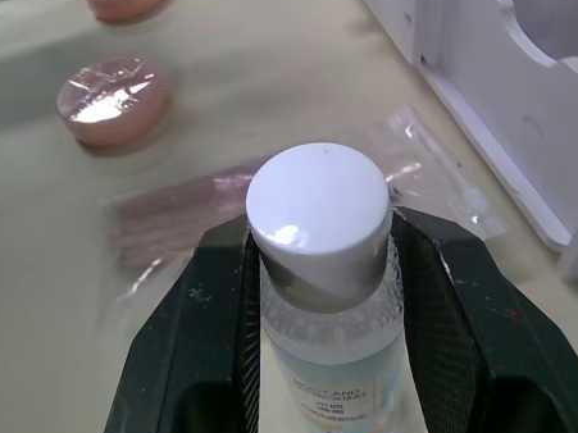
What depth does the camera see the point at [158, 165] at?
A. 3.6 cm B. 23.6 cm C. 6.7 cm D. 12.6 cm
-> B
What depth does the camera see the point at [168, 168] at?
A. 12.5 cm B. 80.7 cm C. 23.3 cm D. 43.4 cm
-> C
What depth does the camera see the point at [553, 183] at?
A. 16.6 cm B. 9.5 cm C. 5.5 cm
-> A
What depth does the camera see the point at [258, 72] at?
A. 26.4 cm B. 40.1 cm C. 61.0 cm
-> A
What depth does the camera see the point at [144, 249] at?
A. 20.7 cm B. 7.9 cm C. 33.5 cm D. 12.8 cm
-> A
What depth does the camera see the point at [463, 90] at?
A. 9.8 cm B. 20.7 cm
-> B
